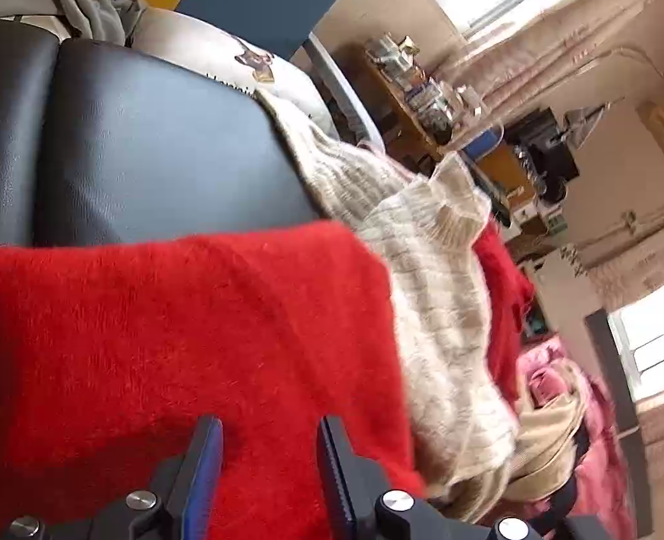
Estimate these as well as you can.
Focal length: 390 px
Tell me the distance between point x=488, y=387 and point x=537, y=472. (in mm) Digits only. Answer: 795
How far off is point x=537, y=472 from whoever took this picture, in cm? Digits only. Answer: 89.3
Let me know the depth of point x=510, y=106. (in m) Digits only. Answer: 1.586
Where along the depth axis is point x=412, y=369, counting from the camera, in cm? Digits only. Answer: 30.9
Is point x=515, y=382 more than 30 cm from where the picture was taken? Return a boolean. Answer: True
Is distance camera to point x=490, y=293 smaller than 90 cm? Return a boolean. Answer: True
